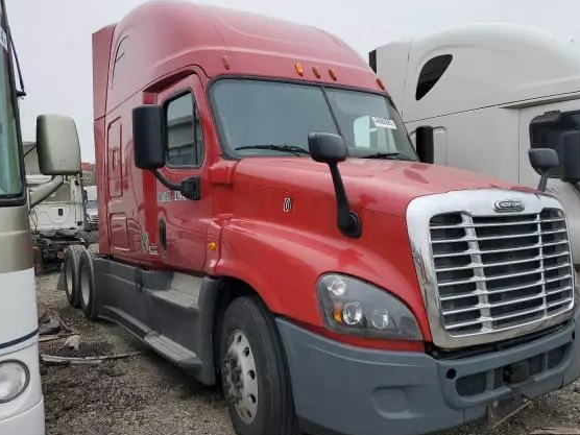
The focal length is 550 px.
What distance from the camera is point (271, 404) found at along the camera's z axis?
3195mm

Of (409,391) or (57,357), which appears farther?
(57,357)

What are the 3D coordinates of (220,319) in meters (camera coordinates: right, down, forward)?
(-0.49, 0.73, 3.93)

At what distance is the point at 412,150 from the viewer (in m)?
4.81

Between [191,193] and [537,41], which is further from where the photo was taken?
[537,41]

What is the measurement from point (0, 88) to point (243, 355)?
204 cm

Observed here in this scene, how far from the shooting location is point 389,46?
26.2ft

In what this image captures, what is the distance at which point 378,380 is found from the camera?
9.10 ft

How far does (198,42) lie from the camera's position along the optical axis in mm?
4555

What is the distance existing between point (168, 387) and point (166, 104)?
8.11 feet

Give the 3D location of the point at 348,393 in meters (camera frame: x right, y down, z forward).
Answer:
(0.30, 0.91, 2.81)

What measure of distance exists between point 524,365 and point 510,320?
0.28 meters

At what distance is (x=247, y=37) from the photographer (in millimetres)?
4700

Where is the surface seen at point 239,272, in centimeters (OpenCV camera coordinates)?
(-32, 35, 353)

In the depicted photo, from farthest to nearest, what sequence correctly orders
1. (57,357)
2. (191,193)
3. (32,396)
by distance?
(57,357) > (191,193) > (32,396)

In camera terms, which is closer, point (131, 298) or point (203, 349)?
point (203, 349)

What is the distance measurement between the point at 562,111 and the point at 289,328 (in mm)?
4188

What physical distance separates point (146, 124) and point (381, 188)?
73.9 inches

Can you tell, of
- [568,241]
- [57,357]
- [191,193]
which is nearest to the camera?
[568,241]

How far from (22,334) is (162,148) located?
1.86m

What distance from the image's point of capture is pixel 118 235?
6.27 meters

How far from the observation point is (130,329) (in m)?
5.63

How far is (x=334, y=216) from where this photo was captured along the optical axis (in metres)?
3.21
